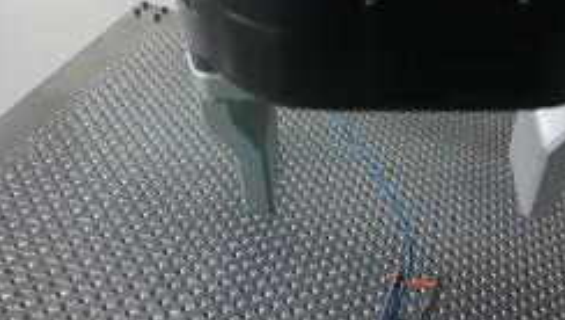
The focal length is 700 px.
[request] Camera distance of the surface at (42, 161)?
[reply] 74.9 centimetres
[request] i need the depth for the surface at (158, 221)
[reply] 69.8 centimetres
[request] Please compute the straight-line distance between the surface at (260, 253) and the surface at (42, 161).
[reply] 25.0 centimetres
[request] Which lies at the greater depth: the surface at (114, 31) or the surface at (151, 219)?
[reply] The surface at (114, 31)
